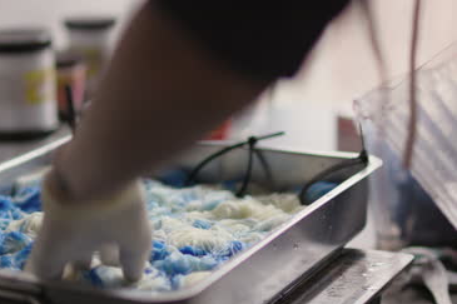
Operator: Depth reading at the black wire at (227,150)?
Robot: roughly 1.46 m
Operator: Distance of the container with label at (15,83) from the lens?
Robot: roughly 1.75 m
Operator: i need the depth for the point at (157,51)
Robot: roughly 0.93 m
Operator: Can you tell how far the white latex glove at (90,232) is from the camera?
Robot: roughly 1.05 m
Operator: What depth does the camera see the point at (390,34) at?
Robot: roughly 1.96 m
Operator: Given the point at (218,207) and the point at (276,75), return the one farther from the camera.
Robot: the point at (218,207)
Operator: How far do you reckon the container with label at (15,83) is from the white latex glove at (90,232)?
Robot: roughly 0.74 m
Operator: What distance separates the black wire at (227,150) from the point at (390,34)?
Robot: roughly 0.60 m
